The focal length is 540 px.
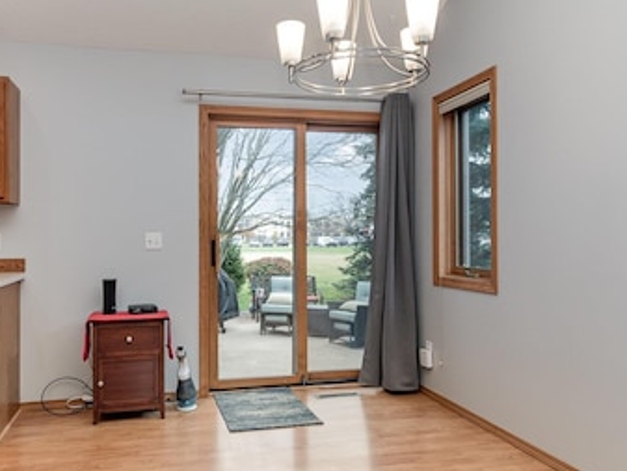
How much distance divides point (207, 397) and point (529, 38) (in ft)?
9.99

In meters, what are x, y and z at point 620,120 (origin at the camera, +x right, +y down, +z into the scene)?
(1.32, -0.51, 2.52)

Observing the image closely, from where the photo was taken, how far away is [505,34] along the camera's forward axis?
3.23 metres

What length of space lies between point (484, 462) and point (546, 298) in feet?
2.96

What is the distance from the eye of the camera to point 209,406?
12.0 ft

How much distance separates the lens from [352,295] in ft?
14.5

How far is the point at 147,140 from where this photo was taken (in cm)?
374

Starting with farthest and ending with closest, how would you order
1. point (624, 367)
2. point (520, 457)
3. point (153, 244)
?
point (153, 244) > point (520, 457) > point (624, 367)

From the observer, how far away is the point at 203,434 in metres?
3.13

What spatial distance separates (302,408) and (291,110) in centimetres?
215

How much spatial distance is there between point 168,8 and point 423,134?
2006 millimetres

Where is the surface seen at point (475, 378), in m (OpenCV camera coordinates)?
(1.00, 0.90, 3.55)

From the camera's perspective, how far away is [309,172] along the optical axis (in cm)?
428

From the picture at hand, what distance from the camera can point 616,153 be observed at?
8.35 feet

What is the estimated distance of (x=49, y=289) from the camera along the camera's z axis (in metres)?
3.52

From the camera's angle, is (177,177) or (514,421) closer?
(514,421)

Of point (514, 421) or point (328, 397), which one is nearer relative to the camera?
point (514, 421)

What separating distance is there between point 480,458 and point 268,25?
296 centimetres

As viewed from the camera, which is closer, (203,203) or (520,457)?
(520,457)

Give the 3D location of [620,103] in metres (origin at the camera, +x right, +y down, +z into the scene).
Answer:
(1.32, -0.58, 2.52)

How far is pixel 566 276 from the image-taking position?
2.84 metres

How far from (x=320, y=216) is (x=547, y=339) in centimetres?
191

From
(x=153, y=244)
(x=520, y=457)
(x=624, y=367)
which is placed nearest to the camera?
(x=624, y=367)
